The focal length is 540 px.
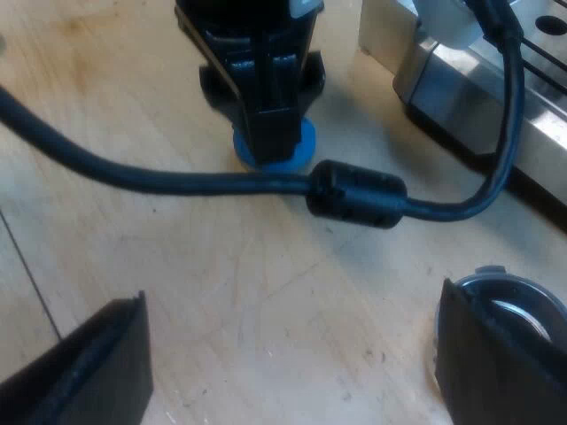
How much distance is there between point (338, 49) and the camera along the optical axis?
0.393 meters

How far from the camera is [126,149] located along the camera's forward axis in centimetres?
33.6

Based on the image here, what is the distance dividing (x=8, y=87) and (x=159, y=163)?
5.06 inches

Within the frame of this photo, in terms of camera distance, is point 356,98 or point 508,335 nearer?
point 508,335

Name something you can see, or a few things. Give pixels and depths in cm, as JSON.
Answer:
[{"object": "espresso machine", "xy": [496, 97], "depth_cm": 29.2}, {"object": "metal holder", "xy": [518, 305], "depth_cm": 24.9}]

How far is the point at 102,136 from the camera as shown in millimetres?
342

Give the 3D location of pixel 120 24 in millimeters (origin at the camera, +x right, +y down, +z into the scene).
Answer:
(-127, -148, 408)

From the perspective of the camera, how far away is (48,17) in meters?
0.412

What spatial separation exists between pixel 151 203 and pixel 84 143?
0.216 feet

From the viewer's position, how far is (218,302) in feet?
0.907

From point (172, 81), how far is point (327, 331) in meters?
0.208

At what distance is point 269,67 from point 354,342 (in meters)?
0.136

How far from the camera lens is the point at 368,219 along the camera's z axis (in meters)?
0.210

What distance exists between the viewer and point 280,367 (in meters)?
0.258

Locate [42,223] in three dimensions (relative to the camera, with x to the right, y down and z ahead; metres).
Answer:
(-0.139, 0.001, 0.304)

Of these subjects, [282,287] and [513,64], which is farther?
[282,287]

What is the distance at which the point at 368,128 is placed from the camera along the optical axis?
34.7 centimetres
